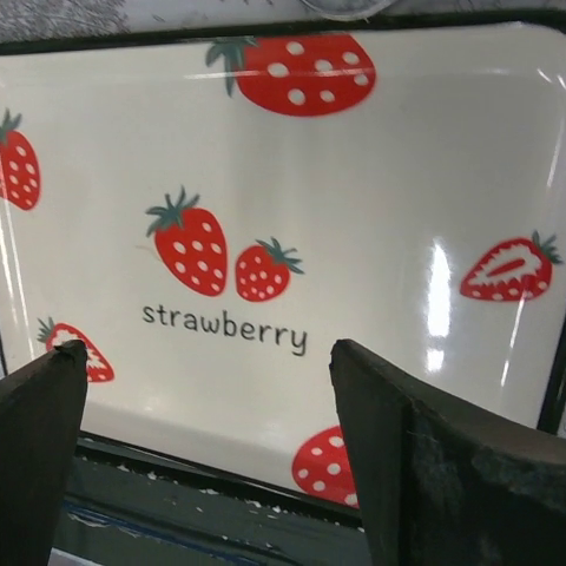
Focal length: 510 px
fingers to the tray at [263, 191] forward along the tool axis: 0.131m
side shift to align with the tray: 0.028m right
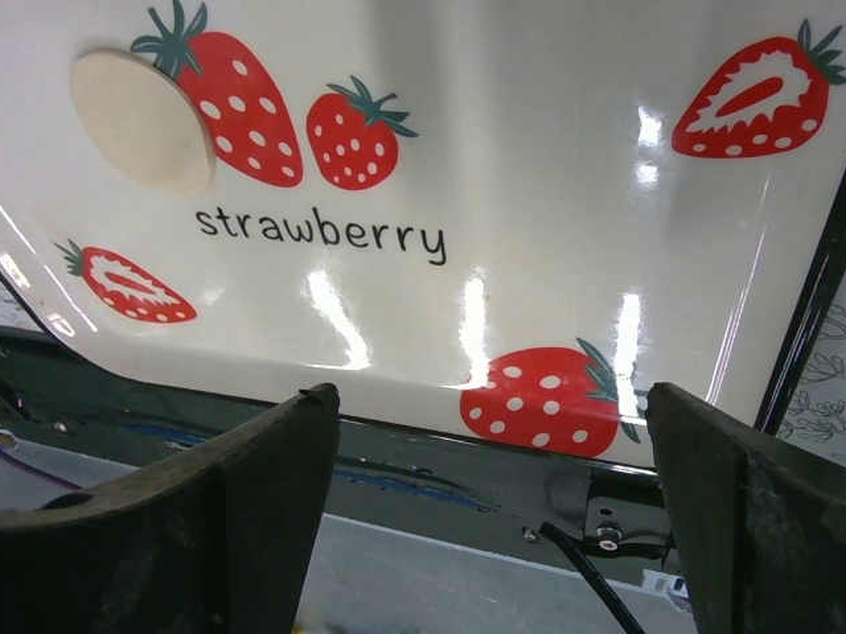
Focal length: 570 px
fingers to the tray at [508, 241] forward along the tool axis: 0.068m
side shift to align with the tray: 0.005m right
